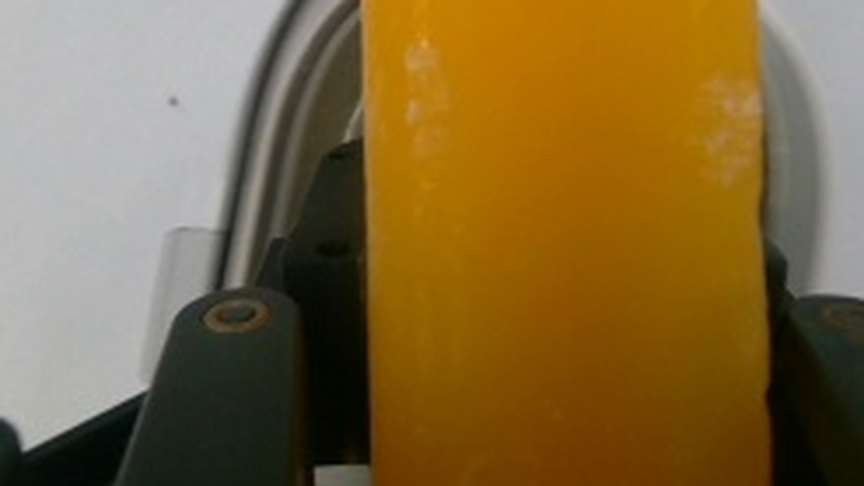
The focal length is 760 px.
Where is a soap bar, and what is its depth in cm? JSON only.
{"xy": [561, 85], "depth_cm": 6.9}
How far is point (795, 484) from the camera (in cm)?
7.3
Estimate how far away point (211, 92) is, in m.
0.166
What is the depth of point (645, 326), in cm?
6.9
